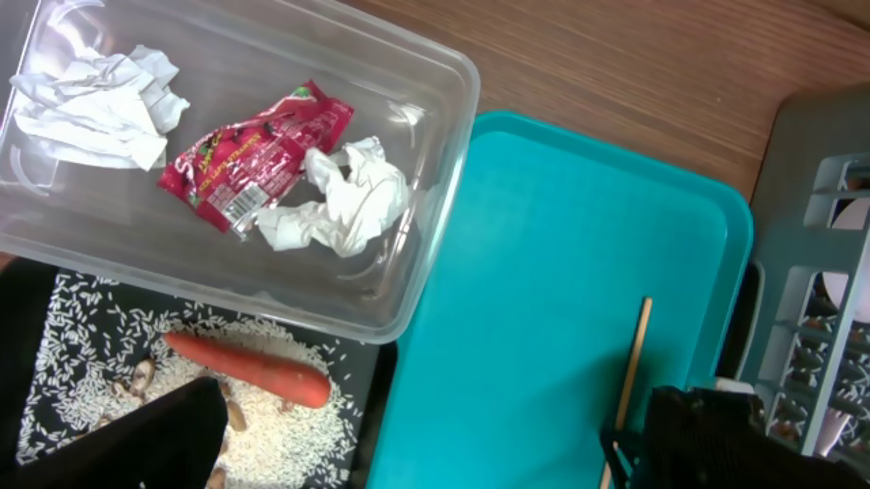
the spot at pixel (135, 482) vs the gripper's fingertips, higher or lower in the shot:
lower
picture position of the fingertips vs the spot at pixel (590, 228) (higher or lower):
lower
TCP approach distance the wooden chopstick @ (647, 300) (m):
0.28
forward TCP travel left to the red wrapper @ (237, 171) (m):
0.24
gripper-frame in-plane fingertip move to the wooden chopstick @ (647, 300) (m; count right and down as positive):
(0.20, 0.16)
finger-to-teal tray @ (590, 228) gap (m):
0.34
